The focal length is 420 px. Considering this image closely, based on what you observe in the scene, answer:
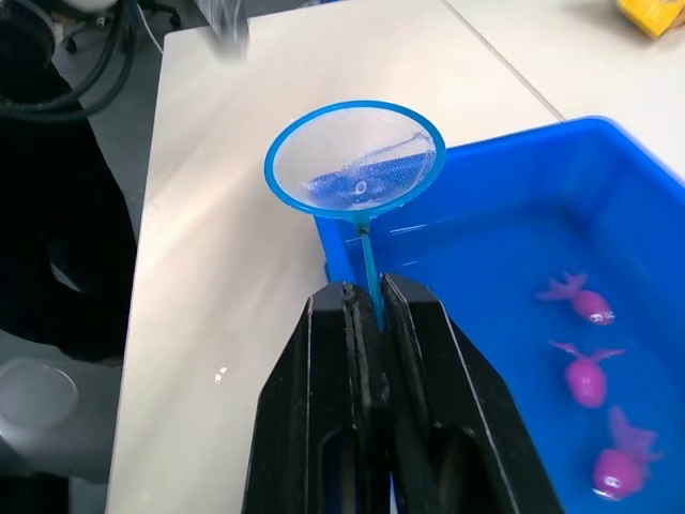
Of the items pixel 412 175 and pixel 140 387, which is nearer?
pixel 412 175

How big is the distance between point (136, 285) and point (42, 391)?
13.7 centimetres

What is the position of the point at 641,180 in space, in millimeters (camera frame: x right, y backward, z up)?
(172, -238, 42)

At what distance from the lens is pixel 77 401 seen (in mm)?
357

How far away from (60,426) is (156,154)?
254 mm

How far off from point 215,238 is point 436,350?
287 mm

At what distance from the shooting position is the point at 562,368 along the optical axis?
0.220m

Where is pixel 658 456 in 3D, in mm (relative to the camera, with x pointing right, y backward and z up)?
(145, -190, -93)

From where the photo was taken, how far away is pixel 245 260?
30.8 centimetres

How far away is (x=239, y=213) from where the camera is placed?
0.343 m

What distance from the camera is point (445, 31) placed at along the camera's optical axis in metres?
0.521

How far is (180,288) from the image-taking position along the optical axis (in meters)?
0.298

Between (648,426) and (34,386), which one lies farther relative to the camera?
(34,386)

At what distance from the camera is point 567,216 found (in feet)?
0.929

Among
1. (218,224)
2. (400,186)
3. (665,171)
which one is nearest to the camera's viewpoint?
(400,186)

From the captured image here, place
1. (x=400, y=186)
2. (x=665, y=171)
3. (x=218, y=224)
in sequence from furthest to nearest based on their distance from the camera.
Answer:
1. (x=218, y=224)
2. (x=665, y=171)
3. (x=400, y=186)

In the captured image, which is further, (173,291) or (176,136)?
(176,136)

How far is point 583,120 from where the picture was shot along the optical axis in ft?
0.833

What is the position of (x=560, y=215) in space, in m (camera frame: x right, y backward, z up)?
(0.148, -0.283, 0.026)

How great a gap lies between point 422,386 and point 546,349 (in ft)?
0.644

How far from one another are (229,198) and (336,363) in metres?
0.314

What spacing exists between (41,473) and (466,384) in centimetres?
37.9

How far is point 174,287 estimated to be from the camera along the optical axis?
29.9 cm
